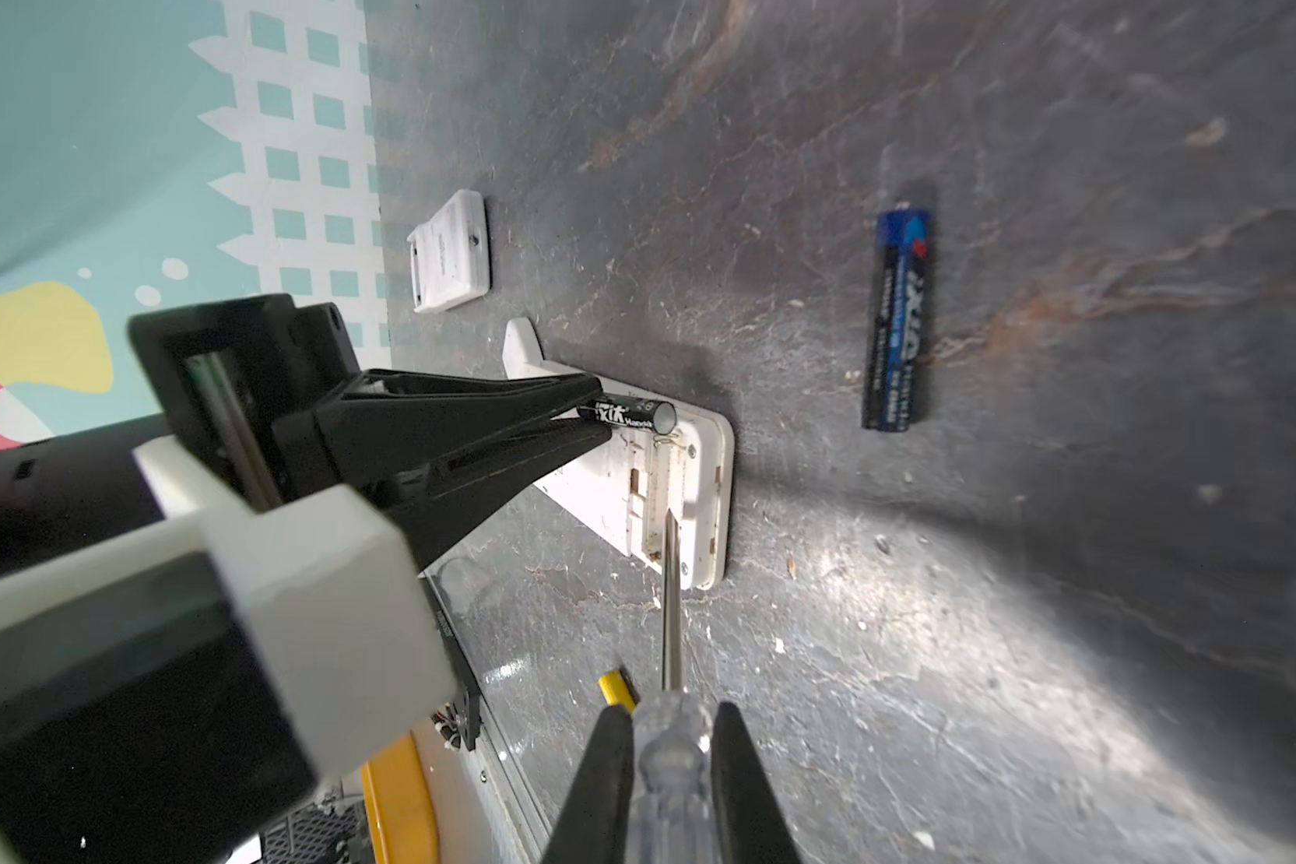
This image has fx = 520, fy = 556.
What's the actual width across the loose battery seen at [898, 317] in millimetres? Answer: 11 millimeters
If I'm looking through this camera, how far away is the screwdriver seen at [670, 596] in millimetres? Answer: 128 millimeters
